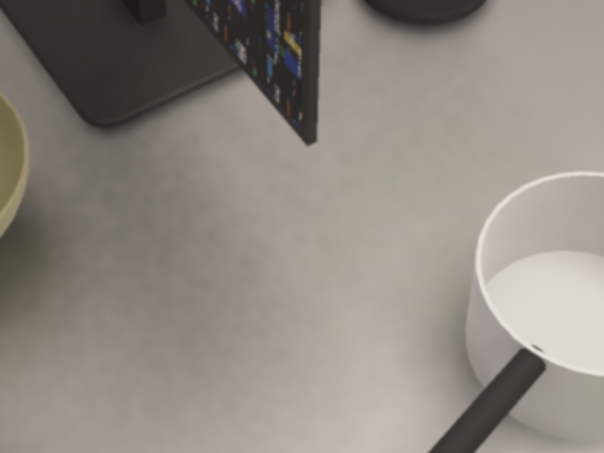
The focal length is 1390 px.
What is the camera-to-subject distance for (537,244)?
1.060m

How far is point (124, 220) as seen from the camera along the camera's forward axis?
1090 mm

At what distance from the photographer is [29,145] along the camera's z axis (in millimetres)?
1134

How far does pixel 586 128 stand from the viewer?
1.151 metres

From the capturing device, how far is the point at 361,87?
1176 millimetres

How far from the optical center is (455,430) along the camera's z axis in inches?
33.92

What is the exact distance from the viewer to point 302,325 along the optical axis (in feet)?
3.396

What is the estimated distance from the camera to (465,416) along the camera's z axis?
2.857 feet
